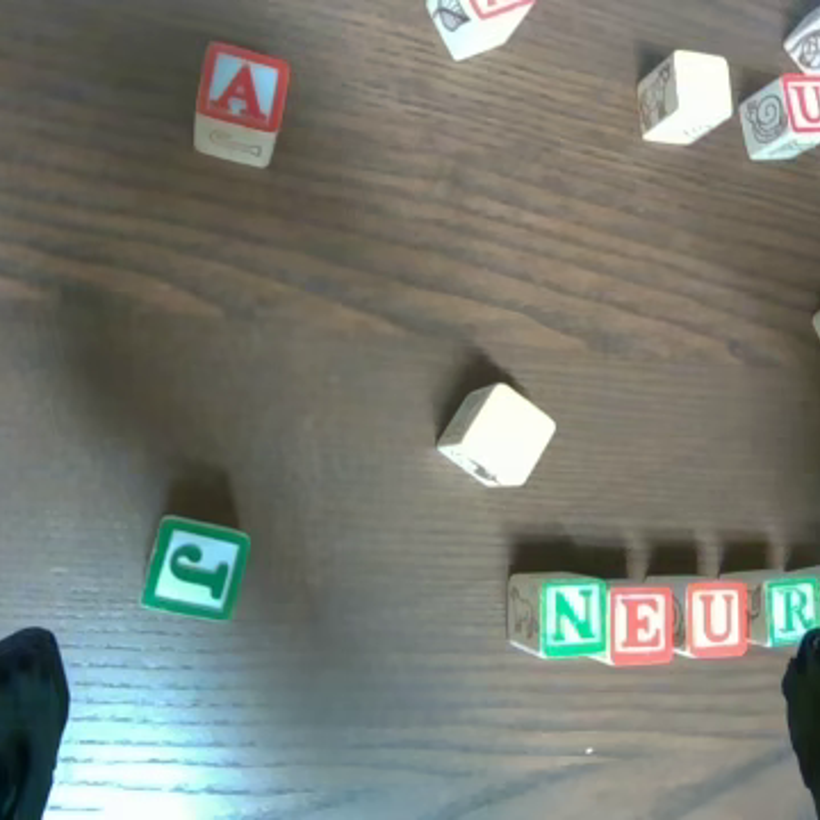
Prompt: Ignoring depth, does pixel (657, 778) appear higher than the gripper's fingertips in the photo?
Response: no

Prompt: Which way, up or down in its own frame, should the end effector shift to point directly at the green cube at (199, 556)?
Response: down

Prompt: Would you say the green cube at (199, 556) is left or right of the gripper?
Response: left

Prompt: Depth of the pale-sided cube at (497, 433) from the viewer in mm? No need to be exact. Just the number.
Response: 287

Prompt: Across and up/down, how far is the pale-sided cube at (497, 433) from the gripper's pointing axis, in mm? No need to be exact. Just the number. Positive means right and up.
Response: [31, -62]

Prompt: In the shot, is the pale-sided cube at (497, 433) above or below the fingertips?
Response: above

